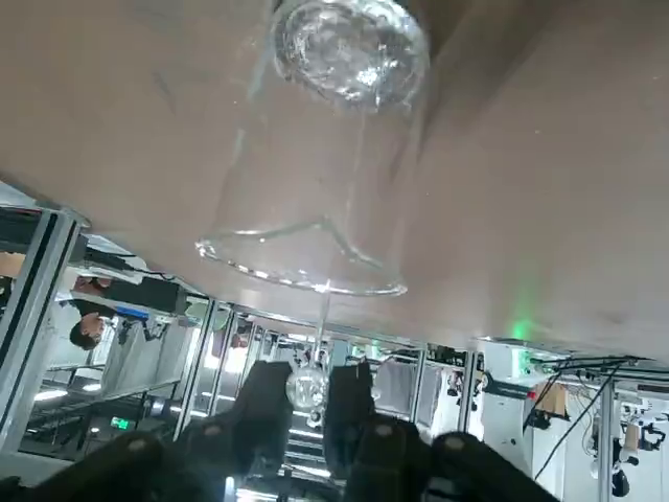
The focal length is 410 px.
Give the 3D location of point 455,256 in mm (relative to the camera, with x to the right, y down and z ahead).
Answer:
(125, 2, 430)

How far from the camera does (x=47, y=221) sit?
0.609 m

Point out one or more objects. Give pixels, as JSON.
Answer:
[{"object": "thin clear glass test tube", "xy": [322, 320]}]

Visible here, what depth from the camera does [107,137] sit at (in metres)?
0.305

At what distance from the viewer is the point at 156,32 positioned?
18.1cm

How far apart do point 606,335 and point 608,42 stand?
738 millimetres

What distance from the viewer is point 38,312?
0.610m

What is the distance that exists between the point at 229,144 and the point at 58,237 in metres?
0.490

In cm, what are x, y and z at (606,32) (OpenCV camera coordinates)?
(9.2, -7.6, 13.7)

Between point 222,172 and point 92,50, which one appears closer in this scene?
point 92,50

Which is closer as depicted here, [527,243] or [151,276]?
[527,243]

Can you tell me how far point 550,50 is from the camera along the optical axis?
0.489 feet

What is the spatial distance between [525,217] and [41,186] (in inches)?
20.90

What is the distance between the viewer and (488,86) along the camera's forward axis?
0.567 feet

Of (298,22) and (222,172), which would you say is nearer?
(298,22)

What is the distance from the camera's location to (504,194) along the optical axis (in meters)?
0.268

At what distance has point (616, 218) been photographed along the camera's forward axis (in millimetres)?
270

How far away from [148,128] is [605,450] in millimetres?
2072
